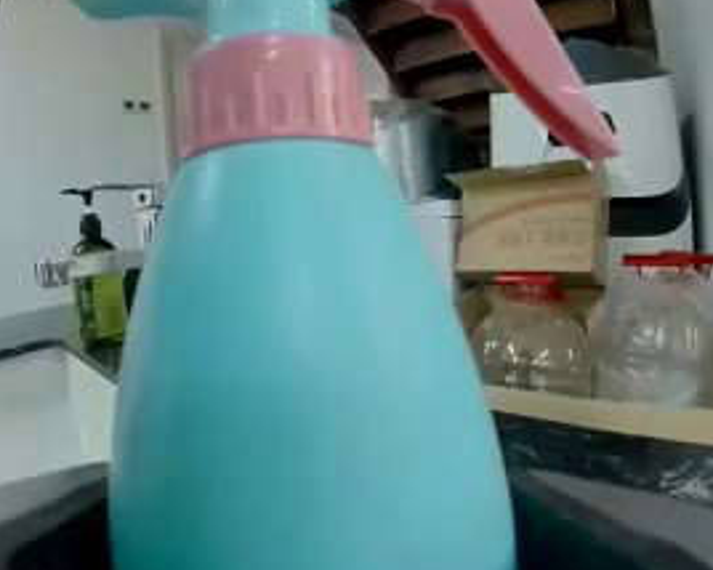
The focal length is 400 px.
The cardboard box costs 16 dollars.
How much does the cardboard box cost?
16 dollars

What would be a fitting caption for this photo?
A light blue and pink bottle with a trigger fills the view near a sink.

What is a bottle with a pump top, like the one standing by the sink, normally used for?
It is normally used to dispense liquid such as soap.

Not the pixel distance, the real one: how far is point (x=11, y=153) from the green bottle at (x=99, y=294)? (in inches) Tell me briefly.
It comes to 81.8 inches.

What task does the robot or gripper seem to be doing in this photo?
Handling a spray bottle

Distance to point (x=677, y=254) exceeds distance to point (x=51, y=320) by how much? (in inches) Tell me briefly.
Roughly 3.4 inches.

